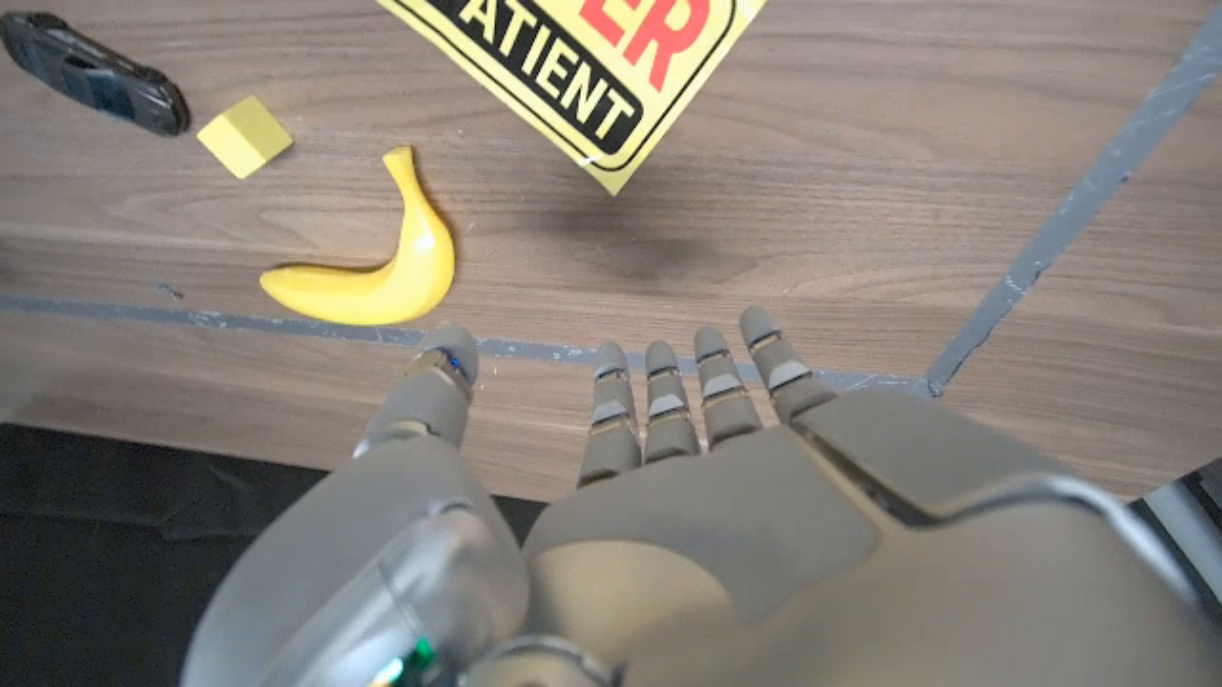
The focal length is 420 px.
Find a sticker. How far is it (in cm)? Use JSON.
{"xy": [594, 69], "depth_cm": 19.9}
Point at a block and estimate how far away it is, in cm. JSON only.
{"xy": [243, 136], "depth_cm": 22.4}
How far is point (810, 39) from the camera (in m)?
0.180
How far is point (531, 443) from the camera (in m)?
0.443
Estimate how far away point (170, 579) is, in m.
0.506
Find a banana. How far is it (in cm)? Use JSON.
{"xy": [417, 262], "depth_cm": 26.3}
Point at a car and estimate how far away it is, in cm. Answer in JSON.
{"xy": [96, 75], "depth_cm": 22.0}
